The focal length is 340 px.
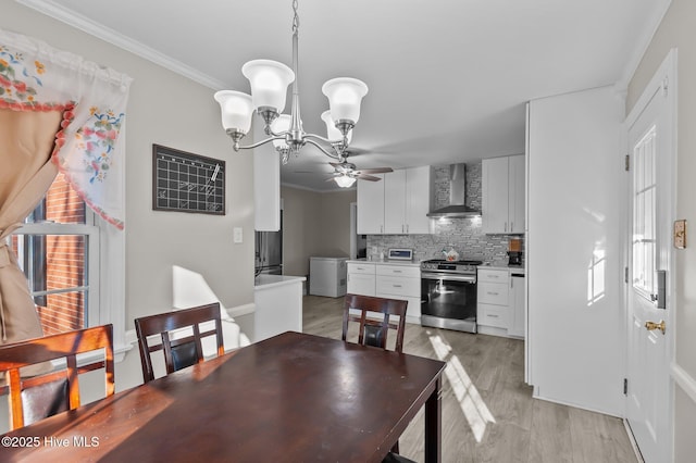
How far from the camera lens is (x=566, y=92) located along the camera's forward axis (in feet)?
8.68

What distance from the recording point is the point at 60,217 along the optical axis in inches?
72.6

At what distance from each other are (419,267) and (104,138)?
13.8ft

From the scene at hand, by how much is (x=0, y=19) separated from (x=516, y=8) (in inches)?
96.0

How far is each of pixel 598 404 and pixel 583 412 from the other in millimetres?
126

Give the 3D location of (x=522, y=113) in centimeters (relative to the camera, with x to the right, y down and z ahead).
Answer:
(160, -108, 312)

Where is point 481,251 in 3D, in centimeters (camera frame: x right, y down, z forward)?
(205, 31, 522)

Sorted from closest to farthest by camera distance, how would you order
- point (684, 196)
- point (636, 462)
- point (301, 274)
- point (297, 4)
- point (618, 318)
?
point (684, 196) → point (297, 4) → point (636, 462) → point (618, 318) → point (301, 274)

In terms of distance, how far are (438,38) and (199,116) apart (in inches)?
66.1

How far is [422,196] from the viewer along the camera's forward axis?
540 cm

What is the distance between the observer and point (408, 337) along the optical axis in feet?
14.7

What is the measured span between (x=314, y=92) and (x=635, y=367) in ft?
9.62

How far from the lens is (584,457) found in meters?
2.01

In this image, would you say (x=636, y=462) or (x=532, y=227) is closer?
(x=636, y=462)

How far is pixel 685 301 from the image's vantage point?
1.40m

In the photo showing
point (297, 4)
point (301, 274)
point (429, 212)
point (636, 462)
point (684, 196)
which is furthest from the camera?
point (301, 274)

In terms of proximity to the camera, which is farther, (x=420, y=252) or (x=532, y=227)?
(x=420, y=252)

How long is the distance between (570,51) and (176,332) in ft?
10.2

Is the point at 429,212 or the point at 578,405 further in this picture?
the point at 429,212

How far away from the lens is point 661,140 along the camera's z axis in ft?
5.51

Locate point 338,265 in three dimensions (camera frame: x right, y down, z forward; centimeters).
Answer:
(-20, 73, 720)

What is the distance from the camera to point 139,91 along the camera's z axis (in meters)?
2.08

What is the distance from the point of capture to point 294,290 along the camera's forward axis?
10.6 feet
